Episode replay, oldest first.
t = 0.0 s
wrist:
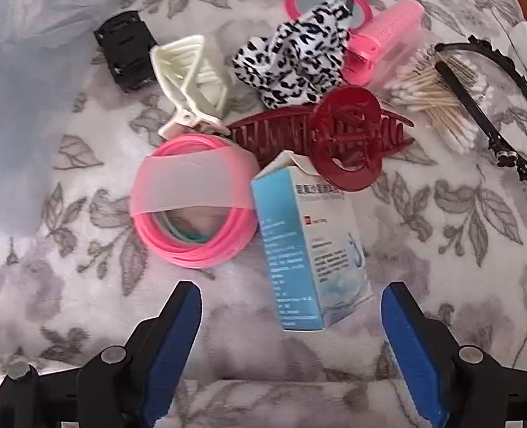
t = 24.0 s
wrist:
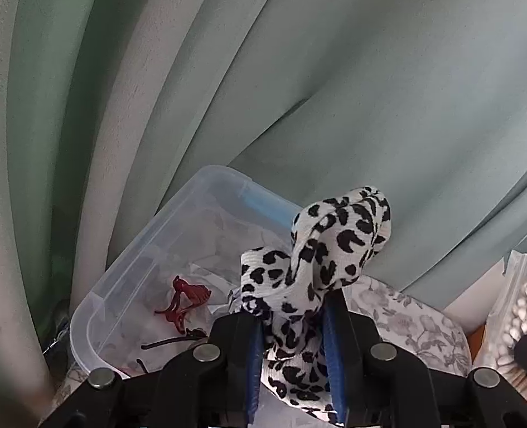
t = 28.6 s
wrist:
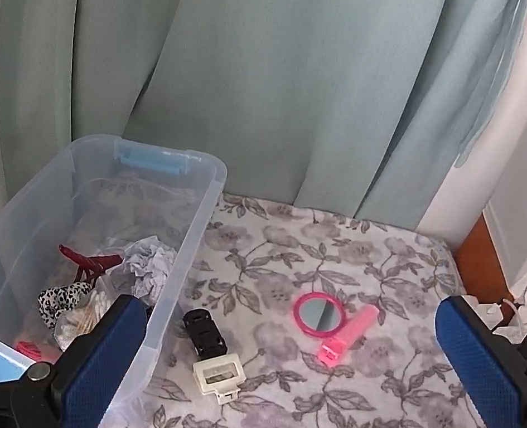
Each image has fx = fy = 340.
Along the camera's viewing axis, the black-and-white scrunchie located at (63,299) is 33.6 cm out.
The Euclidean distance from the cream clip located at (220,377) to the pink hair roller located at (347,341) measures 15.8 cm.
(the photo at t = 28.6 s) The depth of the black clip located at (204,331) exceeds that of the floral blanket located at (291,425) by 5.6 cm.
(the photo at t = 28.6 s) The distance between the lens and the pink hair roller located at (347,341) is 38.8 cm.
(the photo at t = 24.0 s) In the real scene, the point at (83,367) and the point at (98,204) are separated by 17.6 cm, point to point.
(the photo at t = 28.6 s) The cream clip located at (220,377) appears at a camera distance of 33.4 cm.
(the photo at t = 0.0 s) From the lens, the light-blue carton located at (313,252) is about 13.7 cm away.
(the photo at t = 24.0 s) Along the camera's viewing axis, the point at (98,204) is 31.4 cm out.
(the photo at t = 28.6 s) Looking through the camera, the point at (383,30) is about 35.2 cm away.
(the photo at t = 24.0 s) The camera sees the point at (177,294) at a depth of 40.1 cm.
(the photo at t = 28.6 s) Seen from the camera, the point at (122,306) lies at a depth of 9.7 cm.
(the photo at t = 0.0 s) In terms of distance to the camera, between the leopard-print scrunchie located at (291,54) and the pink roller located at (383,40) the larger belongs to the pink roller.
